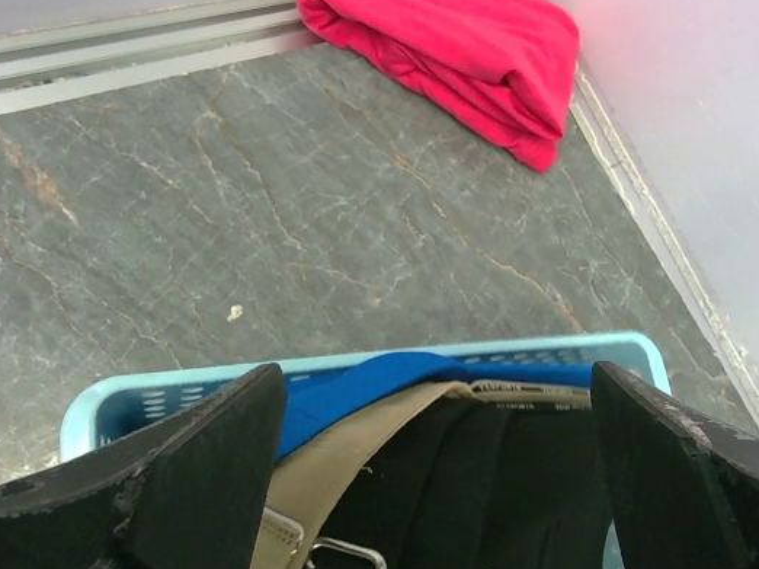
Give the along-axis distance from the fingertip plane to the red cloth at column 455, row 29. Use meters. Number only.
0.312
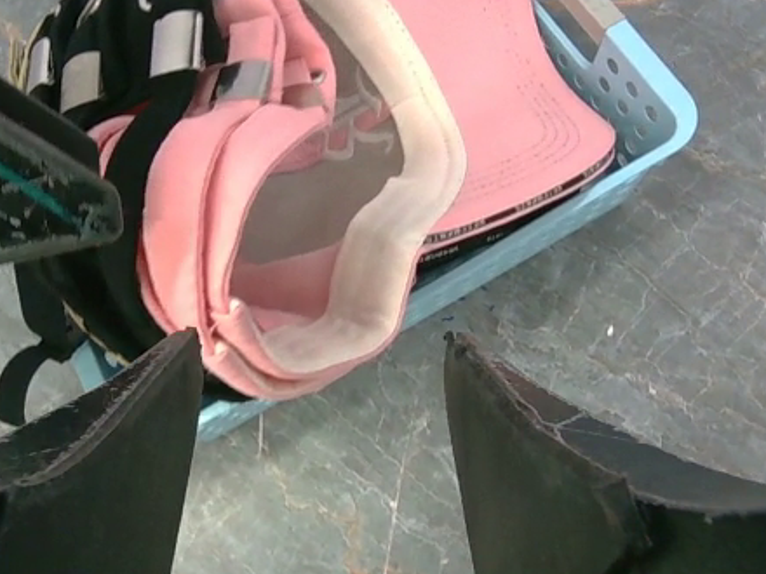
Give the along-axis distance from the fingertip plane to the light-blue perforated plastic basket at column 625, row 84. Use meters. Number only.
0.186
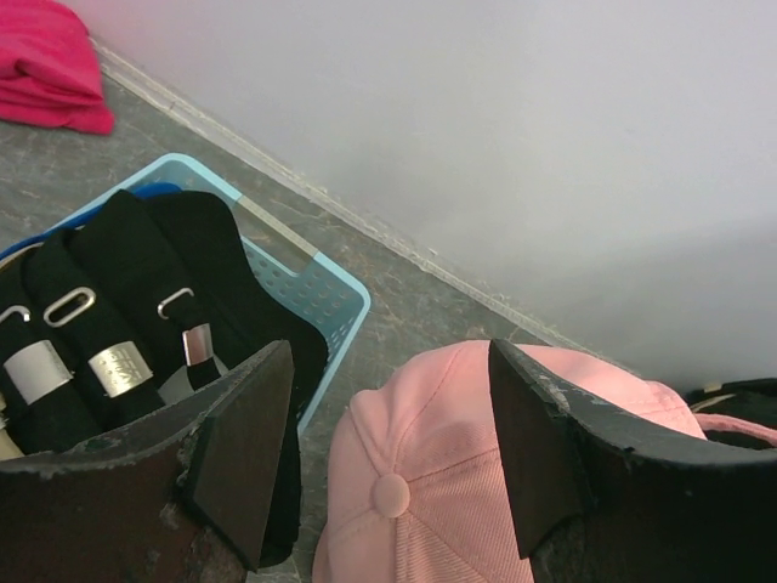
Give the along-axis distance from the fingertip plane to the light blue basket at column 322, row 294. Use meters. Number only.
0.195
